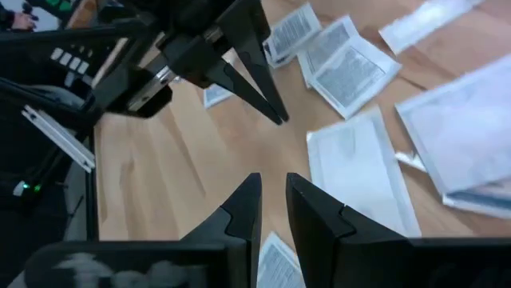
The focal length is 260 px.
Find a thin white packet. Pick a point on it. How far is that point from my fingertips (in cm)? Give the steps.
Where the fingertips would meet: pixel (278, 187), depth ≈ 10.9 cm
Thin white packet: pixel (357, 72), depth ≈ 18.6 cm
Ahead = object depth - fingertip depth = 18.6 - 10.9 = 7.7 cm
Right of the fingertips ≈ 6.4 cm
Down from the fingertips ≈ -6.9 cm
Distance = √(ahead² + right² + down²) = √(7.7² + 6.4² + (-6.9)²) = 12.2 cm
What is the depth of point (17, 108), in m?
0.428
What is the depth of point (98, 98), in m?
0.177
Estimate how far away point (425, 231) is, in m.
0.130
